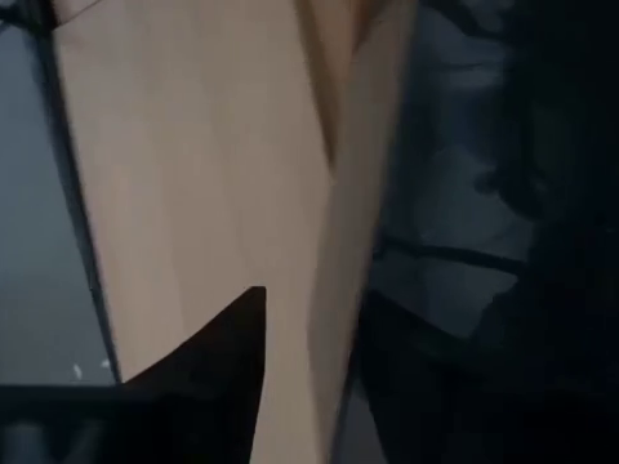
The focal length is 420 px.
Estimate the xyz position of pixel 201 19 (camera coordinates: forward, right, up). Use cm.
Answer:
(28.0, -7.4, 14.5)

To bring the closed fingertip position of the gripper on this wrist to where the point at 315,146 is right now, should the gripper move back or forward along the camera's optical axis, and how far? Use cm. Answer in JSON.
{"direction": "forward", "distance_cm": 14.5}

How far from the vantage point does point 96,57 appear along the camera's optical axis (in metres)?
0.319

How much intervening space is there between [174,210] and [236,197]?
0.054 metres

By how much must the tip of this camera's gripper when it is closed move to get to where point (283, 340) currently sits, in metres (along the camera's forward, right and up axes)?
(0.166, -0.020, -0.052)

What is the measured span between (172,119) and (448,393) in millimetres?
281

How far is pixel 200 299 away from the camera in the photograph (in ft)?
0.974

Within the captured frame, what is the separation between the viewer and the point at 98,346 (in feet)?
1.272

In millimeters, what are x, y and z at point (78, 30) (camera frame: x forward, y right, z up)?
(324, -187, 163)

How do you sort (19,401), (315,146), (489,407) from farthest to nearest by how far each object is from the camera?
(315,146)
(489,407)
(19,401)

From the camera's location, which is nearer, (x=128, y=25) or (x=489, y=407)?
(x=489, y=407)

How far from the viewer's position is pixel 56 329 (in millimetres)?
409

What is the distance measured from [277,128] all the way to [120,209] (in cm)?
14.9

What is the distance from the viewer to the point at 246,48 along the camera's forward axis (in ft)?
0.880

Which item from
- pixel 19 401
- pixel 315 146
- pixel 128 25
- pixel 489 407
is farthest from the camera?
pixel 128 25

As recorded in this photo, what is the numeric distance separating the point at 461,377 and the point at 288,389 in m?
0.231

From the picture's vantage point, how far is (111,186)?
1.056ft

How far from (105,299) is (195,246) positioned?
108mm

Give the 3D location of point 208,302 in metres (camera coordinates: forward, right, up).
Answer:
(0.295, -0.073, -0.050)

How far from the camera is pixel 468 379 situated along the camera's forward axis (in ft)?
0.209

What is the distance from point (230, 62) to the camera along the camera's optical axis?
10.78 inches

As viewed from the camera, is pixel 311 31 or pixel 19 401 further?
pixel 311 31

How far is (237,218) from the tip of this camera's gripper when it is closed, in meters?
0.181

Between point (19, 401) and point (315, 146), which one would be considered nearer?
point (19, 401)

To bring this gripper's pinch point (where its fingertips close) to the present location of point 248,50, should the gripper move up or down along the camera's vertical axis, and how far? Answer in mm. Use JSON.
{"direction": "up", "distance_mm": 137}

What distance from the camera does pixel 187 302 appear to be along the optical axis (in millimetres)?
301

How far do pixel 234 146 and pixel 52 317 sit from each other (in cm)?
29.3
